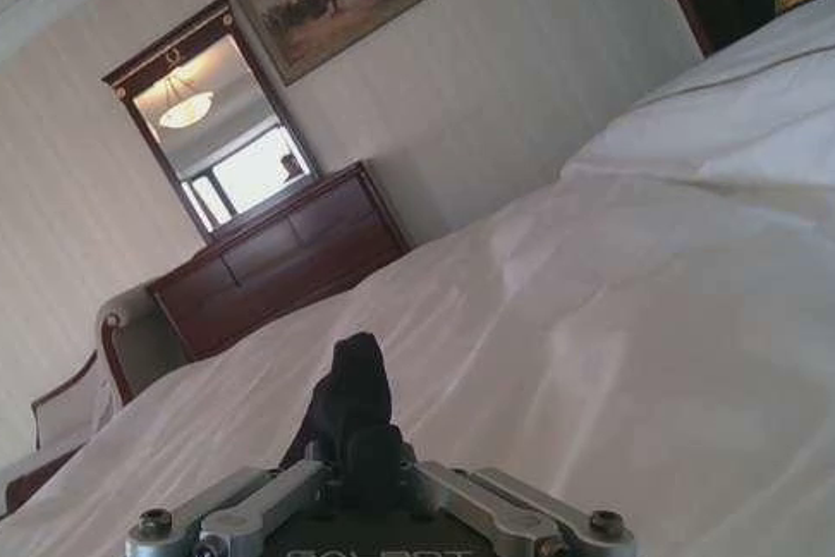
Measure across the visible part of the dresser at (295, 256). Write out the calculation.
True size: about 113.7 cm
Edge pixels: (174, 329), (384, 204)
Size in the image = sqrt((384 - 174)^2 + (329 - 204)^2) = 244 px
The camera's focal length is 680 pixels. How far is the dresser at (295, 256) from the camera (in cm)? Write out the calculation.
Depth = focal length * true size / size in the image = 680 * 113.7 / 244 = 316.9 cm
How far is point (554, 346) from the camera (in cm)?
52.7
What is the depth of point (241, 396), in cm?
94.8
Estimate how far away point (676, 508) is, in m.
0.30
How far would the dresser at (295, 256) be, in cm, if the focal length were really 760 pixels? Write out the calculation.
Depth = focal length * true size / size in the image = 760 * 113.7 / 244 = 354.1 cm
